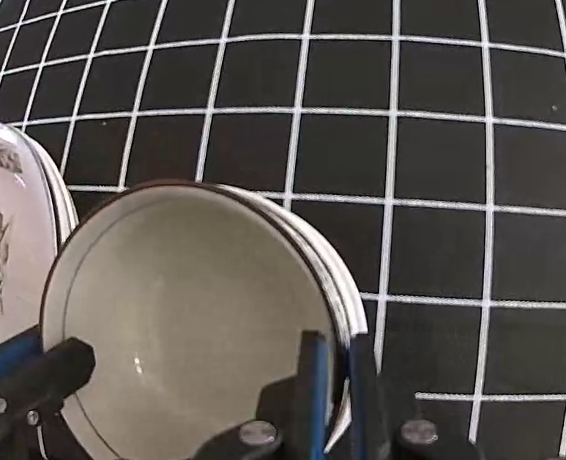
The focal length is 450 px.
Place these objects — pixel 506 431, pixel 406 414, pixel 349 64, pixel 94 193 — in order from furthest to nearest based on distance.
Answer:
pixel 94 193
pixel 349 64
pixel 506 431
pixel 406 414

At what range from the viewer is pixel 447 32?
0.721ft

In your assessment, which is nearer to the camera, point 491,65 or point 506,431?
point 506,431

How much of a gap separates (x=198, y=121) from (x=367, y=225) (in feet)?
0.363

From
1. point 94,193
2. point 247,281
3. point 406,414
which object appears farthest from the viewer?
point 94,193

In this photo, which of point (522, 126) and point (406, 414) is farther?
point (522, 126)

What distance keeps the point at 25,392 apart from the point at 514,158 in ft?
0.754

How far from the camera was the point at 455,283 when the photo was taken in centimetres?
20.0

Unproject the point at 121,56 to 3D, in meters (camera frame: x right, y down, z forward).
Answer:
(-0.109, -0.113, 0.267)

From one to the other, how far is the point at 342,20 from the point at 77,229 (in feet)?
0.600

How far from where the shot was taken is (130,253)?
0.153 m

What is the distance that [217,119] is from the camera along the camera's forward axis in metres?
0.242

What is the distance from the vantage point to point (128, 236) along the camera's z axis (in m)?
0.149

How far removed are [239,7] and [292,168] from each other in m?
0.113

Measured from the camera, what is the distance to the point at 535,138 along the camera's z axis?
0.658 feet

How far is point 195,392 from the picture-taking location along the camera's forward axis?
15.7 cm

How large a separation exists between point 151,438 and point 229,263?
0.232ft

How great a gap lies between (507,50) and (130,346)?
0.237m

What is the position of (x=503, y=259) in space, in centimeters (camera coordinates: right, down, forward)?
(10.5, 1.5, 19.6)

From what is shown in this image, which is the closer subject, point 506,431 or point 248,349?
point 248,349

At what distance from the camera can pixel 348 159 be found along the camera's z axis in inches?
8.72

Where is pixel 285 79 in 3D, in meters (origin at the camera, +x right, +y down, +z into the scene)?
(0.000, -0.082, 0.236)

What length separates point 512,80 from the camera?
0.208 metres
